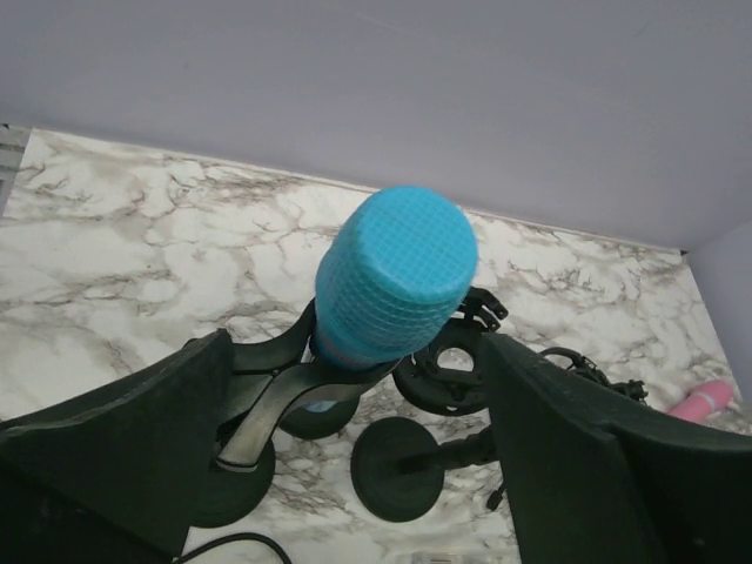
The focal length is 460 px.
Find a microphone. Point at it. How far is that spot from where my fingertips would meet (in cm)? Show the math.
Where the fingertips would meet: pixel (359, 345), depth ≈ 14.9 cm
Microphone: pixel (397, 267), depth ≈ 11.6 cm
Ahead = object depth − fingertip depth = 11.6 − 14.9 = -3.3 cm
Right of the fingertips ≈ 1.1 cm
Down from the fingertips ≈ -2.4 cm
Total distance = √(ahead² + right² + down²) = √((-3.3)² + 1.1² + (-2.4)²) = 4.2 cm
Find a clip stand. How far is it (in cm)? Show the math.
Pixel: (397, 463)
Edge pixels: (390, 417), (442, 487)
Apparent size = √((442 − 390)² + (487 − 417)²) = 87 px
Real size ≈ 9.5 cm
Depth = focal length × real size / apparent size = 460 × 9.5 / 87 = 50.2 cm
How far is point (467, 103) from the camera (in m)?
0.554
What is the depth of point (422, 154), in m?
0.628
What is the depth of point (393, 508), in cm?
47.7
